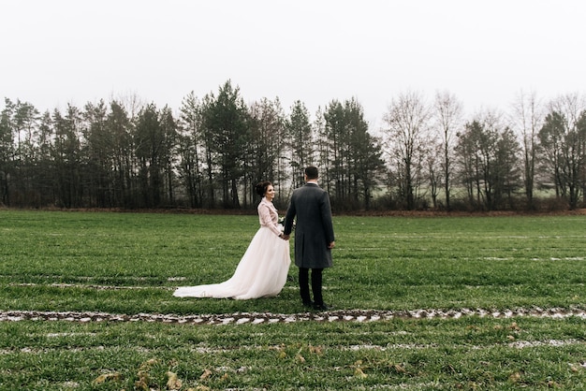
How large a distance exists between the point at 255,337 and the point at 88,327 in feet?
8.61

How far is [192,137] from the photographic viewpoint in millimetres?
48438

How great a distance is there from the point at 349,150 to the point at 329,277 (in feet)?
137

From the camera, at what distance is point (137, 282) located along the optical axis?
29.9 ft

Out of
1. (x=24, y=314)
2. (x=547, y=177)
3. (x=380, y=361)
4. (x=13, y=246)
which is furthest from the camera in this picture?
(x=547, y=177)

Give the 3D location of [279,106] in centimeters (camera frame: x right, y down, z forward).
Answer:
(-192, -1262, 5206)

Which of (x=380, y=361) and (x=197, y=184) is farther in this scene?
(x=197, y=184)

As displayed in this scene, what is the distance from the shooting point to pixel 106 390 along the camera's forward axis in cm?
364

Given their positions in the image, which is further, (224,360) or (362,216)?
(362,216)

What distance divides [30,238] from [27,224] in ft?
33.3

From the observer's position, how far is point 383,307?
688 centimetres

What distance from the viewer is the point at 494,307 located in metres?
6.90

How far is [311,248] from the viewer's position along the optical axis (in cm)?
669

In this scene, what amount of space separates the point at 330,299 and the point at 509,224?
2974 cm

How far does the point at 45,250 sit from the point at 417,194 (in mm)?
44947

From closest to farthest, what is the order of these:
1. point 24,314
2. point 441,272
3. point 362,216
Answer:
point 24,314 < point 441,272 < point 362,216

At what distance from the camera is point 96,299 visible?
7.25m

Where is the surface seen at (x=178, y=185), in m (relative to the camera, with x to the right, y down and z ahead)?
(-15.20, -1.30, 48.88)

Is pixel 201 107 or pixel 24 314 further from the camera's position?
pixel 201 107

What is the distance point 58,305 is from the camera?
6828 millimetres

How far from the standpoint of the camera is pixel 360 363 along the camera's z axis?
424 cm

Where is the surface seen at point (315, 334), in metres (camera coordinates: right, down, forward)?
(0.33, 2.02, 5.36)

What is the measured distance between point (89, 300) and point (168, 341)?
3.14 metres
